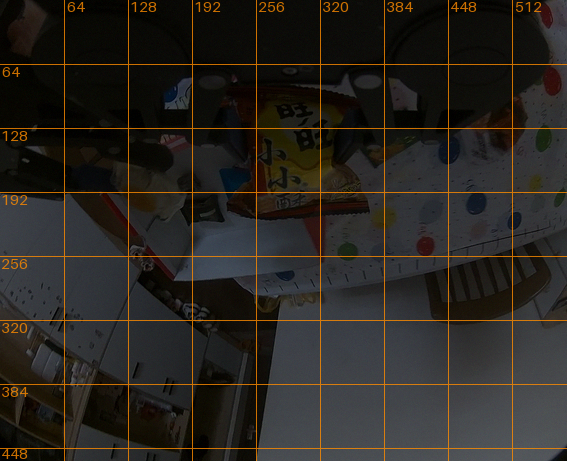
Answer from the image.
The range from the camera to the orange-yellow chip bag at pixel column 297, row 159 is 5 inches.
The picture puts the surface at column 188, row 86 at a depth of 12 inches.
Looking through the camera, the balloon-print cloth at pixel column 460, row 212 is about 16 inches away.
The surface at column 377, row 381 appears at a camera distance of 35 inches.
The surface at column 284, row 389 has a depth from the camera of 40 inches.
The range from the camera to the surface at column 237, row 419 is 85 inches.
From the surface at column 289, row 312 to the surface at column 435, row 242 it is 40 inches.
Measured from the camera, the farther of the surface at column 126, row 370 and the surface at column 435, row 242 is the surface at column 126, row 370.
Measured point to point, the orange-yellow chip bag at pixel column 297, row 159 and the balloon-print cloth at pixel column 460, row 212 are 15 inches apart.
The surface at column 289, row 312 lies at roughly 53 inches from the camera.
